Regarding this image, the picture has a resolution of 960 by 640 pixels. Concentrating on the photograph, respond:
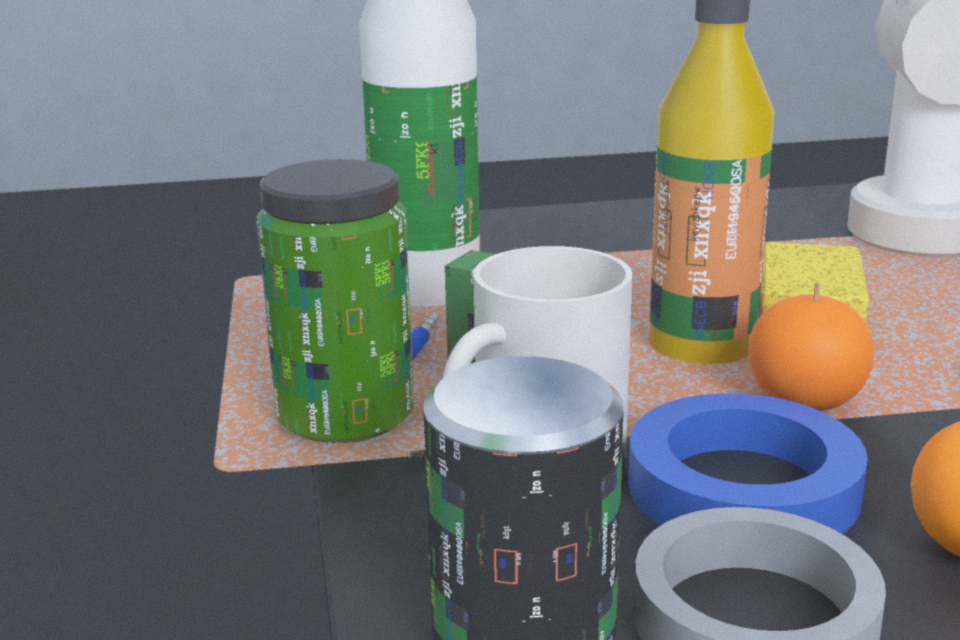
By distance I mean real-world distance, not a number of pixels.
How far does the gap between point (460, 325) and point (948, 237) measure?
0.41 metres

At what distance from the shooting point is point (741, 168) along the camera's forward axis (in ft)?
2.20

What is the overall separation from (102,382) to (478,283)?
220.8 cm

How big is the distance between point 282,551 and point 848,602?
1598 millimetres

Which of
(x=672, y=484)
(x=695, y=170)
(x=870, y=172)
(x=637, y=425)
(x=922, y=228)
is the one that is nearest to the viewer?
(x=672, y=484)

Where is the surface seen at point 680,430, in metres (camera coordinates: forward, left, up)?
(0.601, -0.102, -0.056)

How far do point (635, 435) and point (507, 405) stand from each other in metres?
0.17

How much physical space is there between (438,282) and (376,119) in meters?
0.12

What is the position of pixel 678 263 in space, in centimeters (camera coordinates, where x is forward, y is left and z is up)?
(70.0, -11.7, 3.3)

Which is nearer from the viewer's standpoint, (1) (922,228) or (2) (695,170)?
(2) (695,170)

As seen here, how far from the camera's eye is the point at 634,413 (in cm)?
65.9

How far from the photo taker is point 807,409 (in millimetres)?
608

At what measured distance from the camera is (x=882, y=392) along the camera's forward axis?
678 mm

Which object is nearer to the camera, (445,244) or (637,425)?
(637,425)

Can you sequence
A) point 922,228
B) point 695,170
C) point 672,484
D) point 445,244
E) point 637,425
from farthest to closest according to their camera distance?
1. point 922,228
2. point 445,244
3. point 695,170
4. point 637,425
5. point 672,484

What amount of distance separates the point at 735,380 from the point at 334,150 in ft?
11.65

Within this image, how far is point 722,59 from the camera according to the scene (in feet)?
2.17

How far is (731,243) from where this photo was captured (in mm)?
688

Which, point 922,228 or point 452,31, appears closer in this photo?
point 452,31

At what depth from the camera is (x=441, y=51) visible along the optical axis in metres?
0.75

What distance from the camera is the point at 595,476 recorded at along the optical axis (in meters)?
0.42

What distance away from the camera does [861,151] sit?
4288mm

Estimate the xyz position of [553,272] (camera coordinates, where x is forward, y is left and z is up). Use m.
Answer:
(0.608, -0.038, 0.024)
